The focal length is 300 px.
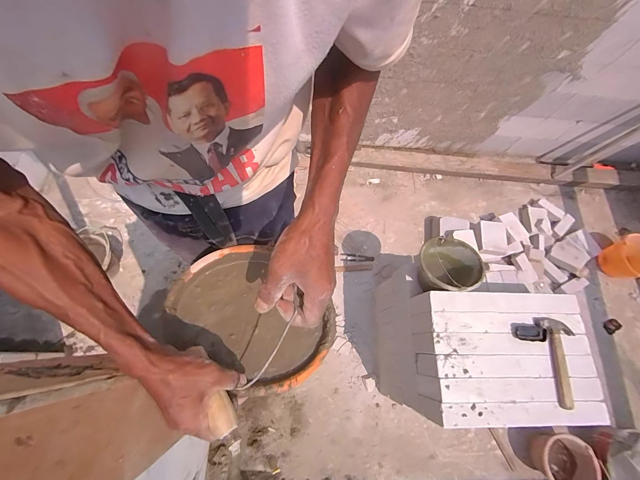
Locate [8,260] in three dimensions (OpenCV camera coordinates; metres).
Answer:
(-0.299, 0.019, 0.290)

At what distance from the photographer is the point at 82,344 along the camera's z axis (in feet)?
5.552

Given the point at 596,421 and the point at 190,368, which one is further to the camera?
the point at 596,421

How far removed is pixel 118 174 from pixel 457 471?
2035mm

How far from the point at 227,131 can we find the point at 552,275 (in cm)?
225.7

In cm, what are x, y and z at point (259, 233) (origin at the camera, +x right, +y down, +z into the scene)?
(-10.6, -1.1, 53.4)

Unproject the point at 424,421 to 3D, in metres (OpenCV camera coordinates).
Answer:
(0.569, 0.989, 1.651)

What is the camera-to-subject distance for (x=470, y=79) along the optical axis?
1627mm

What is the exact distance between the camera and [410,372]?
1257mm

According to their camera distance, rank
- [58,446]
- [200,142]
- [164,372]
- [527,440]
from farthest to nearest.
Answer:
1. [527,440]
2. [58,446]
3. [164,372]
4. [200,142]

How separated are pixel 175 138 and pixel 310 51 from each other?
0.126 m

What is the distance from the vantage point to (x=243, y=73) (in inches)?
8.53

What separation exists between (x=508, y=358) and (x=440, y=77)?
140.9cm

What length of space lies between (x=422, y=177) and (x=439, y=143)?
266 mm

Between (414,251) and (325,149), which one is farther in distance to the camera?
(414,251)

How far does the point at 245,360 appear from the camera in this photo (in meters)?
0.474

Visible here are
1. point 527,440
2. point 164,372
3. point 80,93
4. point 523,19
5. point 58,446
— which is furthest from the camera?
point 527,440

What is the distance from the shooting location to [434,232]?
1969 mm

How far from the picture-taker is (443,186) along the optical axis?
218.2cm

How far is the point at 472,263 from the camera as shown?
120.2cm

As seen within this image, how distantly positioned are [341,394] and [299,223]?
162.7cm

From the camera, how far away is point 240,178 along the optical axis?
37.3 cm

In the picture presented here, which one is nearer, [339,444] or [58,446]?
[58,446]
